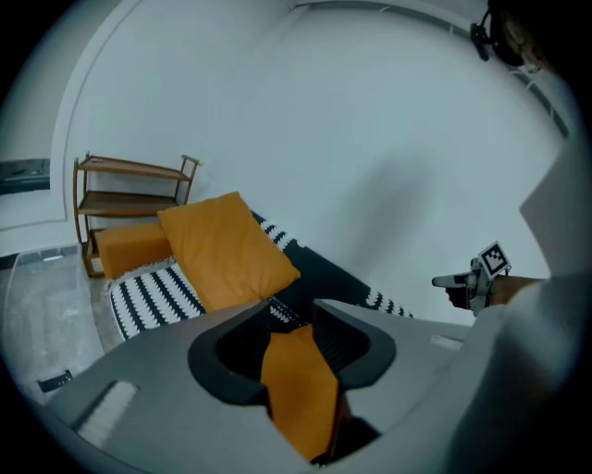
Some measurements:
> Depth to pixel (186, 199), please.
~30.4 inches.
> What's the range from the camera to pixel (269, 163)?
~26.9 inches.
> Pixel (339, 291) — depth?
~21.9 inches.
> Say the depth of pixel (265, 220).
~27.8 inches.
